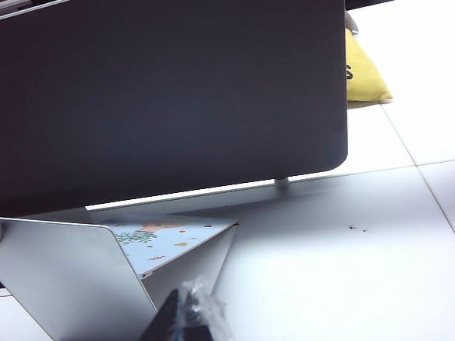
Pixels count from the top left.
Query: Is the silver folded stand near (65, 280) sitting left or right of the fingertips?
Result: left
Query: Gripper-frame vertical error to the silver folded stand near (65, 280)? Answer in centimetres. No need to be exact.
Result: 20 down
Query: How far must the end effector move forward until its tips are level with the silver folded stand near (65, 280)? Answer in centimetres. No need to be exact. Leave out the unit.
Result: 16
